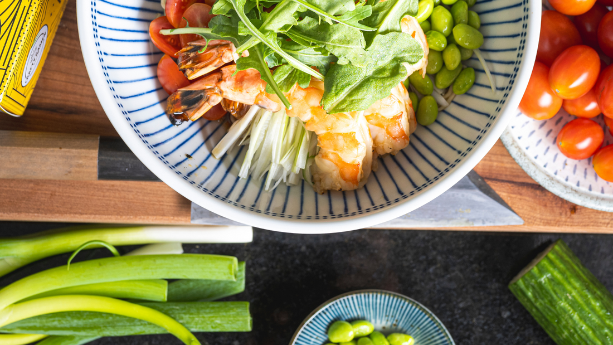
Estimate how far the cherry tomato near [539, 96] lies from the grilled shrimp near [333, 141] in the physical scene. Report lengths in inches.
Roughly 4.7 in.
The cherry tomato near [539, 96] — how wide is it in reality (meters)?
Best guess: 0.020 m.
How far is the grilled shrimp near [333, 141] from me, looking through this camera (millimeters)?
That's 187 mm.
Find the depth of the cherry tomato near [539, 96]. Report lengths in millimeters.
It's roughly 233 mm from the lens.
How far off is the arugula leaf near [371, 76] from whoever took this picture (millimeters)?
Estimated at 173 mm.
